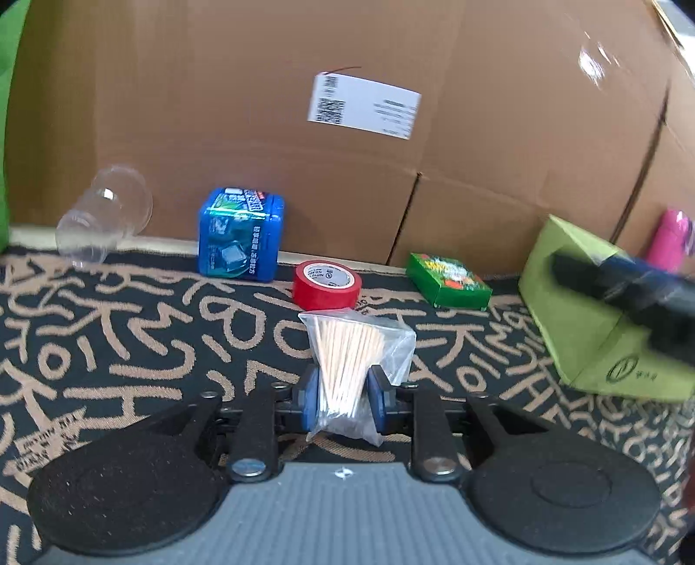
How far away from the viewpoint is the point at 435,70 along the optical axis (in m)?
0.20

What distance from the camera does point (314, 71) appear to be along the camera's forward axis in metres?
0.20

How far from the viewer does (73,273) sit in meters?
0.18

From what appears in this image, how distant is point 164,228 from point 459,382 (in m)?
0.27

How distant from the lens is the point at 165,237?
0.25m

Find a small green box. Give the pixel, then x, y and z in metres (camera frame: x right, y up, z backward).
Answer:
(449, 280), at (0.092, 0.014, -0.271)

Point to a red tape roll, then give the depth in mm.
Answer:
(326,285), 217 mm

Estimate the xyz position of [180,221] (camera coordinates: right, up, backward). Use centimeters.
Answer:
(-14.0, 6.4, -25.0)

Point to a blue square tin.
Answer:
[241,234]

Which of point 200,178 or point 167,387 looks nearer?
point 167,387

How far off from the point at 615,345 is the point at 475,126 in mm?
213

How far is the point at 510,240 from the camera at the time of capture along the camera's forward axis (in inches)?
12.51

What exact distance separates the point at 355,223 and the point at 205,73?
0.18m

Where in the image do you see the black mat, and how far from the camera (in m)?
[130, 347], 0.152 m

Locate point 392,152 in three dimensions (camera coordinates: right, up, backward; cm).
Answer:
(4.0, 11.7, -24.4)

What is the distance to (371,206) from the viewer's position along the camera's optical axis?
27.2 centimetres

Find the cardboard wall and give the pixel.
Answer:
(260, 130)

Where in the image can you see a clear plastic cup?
(101,214)

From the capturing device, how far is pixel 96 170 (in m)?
0.20

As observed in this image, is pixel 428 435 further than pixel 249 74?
No

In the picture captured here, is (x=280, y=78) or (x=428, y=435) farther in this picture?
(x=280, y=78)

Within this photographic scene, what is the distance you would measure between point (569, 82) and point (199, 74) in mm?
332

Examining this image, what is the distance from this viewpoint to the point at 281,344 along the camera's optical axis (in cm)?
18.9
